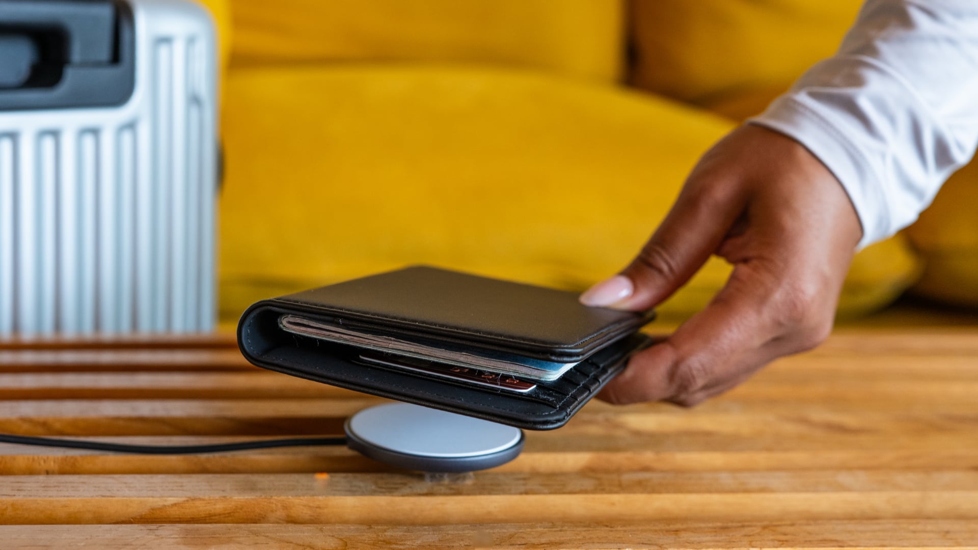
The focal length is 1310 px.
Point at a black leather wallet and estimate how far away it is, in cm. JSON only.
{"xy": [449, 342], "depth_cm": 36.9}
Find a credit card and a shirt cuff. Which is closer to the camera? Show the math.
Credit card: pixel (428, 350), depth ≈ 37.1 cm
Shirt cuff: pixel (833, 160), depth ≈ 45.3 cm
Comparison: 37.1 < 45.3
Closer to the camera: credit card
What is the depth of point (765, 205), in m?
0.447
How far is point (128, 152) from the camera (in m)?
0.595
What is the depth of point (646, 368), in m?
0.425
